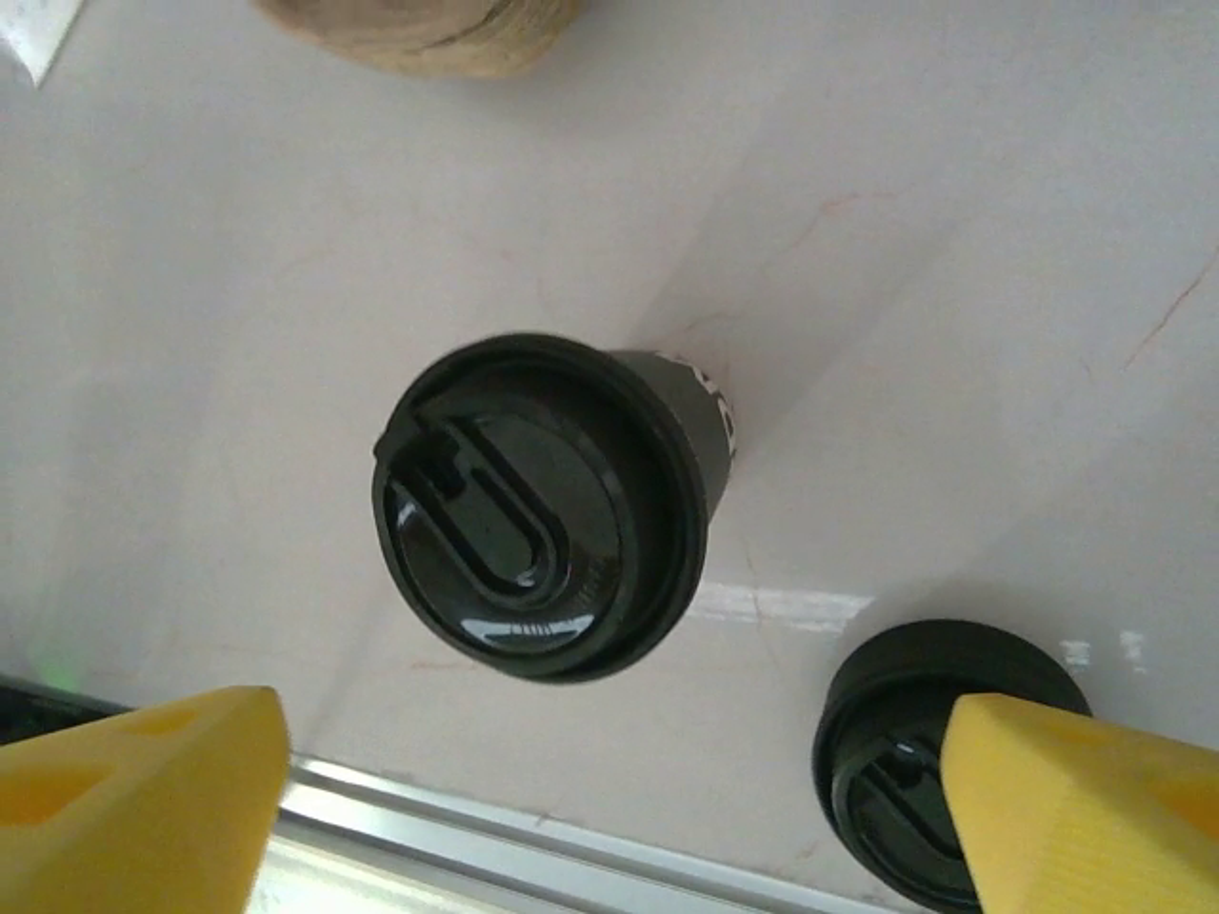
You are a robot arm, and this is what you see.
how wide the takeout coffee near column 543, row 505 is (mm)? ~79mm
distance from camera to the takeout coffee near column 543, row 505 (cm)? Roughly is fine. ~17cm
